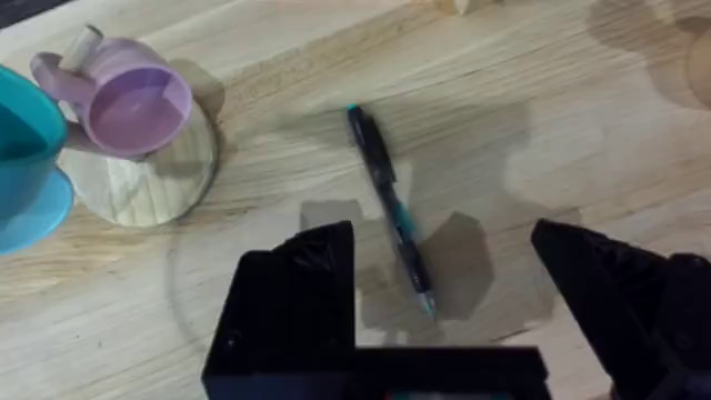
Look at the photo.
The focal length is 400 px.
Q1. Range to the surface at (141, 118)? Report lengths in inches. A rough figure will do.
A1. 9 inches.

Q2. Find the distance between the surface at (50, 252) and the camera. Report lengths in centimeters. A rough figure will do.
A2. 28 centimeters.

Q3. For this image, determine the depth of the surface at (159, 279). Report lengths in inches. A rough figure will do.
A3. 11 inches.

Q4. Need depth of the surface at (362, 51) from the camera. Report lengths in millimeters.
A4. 271 millimeters.

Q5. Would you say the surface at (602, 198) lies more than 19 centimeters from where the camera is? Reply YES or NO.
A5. YES.

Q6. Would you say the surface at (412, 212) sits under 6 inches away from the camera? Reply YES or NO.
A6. NO.

